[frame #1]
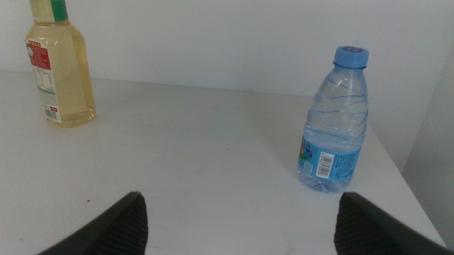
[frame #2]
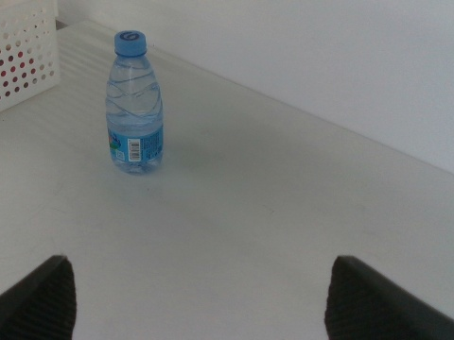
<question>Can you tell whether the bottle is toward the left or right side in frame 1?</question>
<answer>Right</answer>
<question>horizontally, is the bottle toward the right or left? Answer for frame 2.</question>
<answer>Left</answer>
